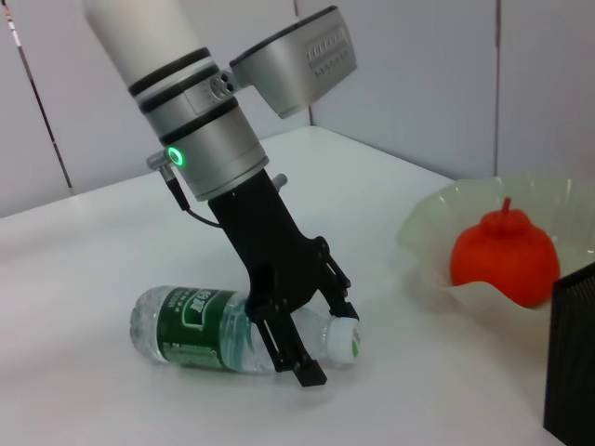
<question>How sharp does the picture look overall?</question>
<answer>A bit soft and slightly blurry</answer>
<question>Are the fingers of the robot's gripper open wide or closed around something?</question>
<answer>Closed around a bottle</answer>
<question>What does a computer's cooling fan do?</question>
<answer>It moves air past the hot parts to keep them from overheating.</answer>
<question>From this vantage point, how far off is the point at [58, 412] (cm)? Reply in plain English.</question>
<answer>The camera sees the point at [58, 412] at a depth of 43.4 cm.</answer>
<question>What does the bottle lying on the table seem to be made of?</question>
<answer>It looks like it's made of clear plastic.</answer>
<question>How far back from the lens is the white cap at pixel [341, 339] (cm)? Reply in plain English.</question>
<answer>In this image, the depth of the white cap at pixel [341, 339] is roughly 40.5 cm.</answer>
